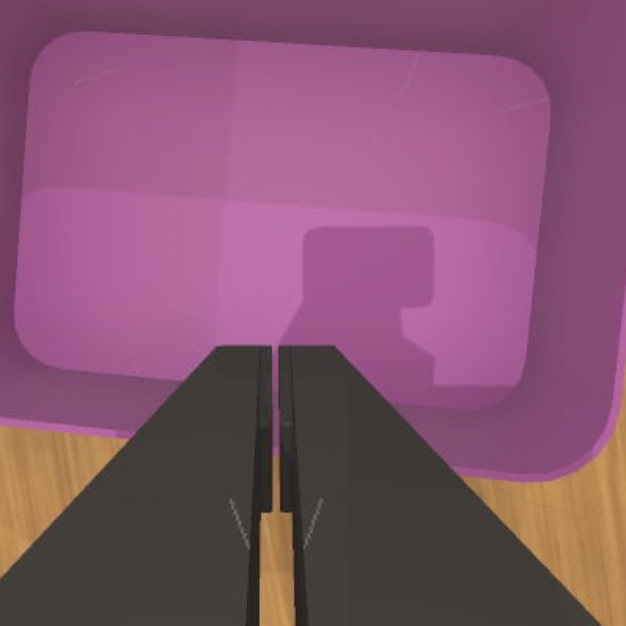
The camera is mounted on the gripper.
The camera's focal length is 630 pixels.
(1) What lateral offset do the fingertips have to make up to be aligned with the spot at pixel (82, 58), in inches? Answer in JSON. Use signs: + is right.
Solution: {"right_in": -3.1}
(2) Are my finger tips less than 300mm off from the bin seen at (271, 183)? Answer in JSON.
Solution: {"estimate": true}
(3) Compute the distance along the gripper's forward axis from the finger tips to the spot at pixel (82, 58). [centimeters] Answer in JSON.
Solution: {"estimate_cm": 19.4}
